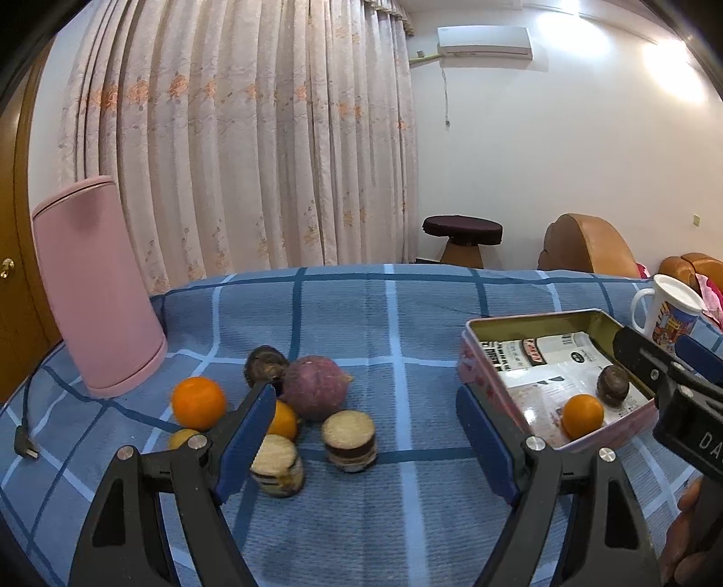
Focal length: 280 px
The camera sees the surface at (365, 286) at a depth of 31cm.
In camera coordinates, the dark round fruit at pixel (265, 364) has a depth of 23cm.
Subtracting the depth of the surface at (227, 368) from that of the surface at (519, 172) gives 161cm.
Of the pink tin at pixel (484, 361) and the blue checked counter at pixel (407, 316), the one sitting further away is the blue checked counter.
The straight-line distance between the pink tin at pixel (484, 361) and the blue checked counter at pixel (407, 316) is 11cm.
